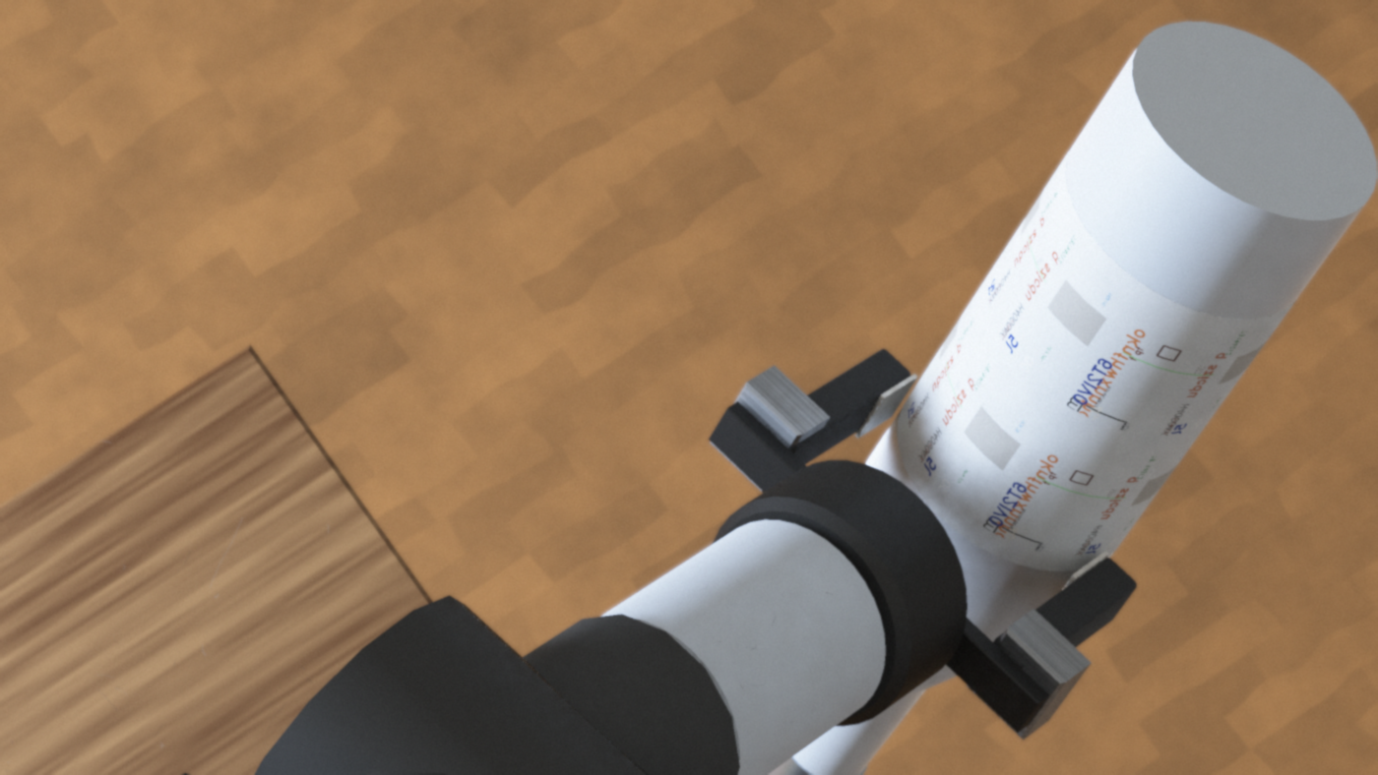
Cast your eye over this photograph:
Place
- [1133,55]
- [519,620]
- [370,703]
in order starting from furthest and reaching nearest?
[519,620] > [1133,55] > [370,703]

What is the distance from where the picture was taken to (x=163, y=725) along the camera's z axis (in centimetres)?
155.4

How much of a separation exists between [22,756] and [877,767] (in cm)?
101.0

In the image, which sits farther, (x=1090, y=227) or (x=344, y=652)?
(x=344, y=652)

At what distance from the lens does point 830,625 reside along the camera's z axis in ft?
3.932

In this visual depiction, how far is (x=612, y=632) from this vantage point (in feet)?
3.813

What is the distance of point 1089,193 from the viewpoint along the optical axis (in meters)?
1.221

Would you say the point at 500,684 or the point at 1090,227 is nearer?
the point at 500,684

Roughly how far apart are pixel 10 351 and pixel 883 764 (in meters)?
0.563

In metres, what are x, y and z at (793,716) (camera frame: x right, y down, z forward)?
(0.028, 0.088, 1.186)

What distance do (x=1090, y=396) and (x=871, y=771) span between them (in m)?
1.273

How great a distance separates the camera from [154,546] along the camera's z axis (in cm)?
157.7

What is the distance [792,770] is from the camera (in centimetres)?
139.2

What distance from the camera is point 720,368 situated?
258.1 centimetres

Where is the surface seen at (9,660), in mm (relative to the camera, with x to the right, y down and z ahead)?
(-239, 96, 1563)

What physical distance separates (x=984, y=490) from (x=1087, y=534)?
0.034m

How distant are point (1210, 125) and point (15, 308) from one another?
148.9cm

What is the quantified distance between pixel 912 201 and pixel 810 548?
1.417m

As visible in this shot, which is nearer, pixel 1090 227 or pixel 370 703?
pixel 370 703

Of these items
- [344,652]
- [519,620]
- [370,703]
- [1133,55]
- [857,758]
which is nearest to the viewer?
[370,703]

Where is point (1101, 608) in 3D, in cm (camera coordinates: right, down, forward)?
(11.9, 6.3, 127.6)

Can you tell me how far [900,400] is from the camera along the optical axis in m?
1.318

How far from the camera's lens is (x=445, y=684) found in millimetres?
1106
